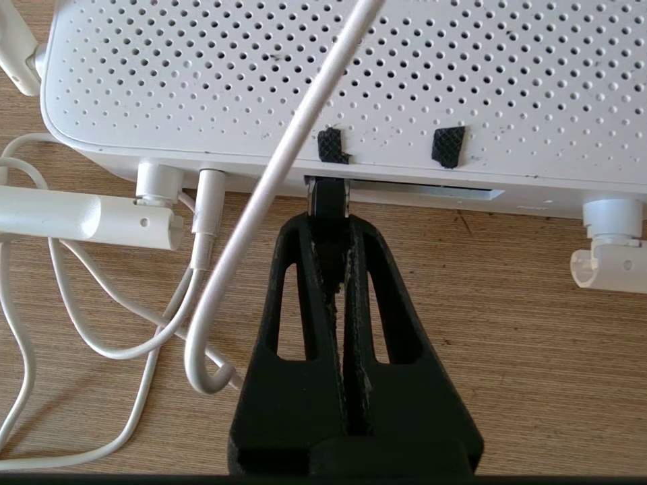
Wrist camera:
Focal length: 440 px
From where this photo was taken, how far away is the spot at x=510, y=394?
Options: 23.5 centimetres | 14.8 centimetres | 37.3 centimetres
14.8 centimetres

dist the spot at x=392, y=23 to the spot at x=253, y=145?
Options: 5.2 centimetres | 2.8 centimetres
5.2 centimetres

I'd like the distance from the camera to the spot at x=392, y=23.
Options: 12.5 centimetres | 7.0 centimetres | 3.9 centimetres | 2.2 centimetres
12.5 centimetres

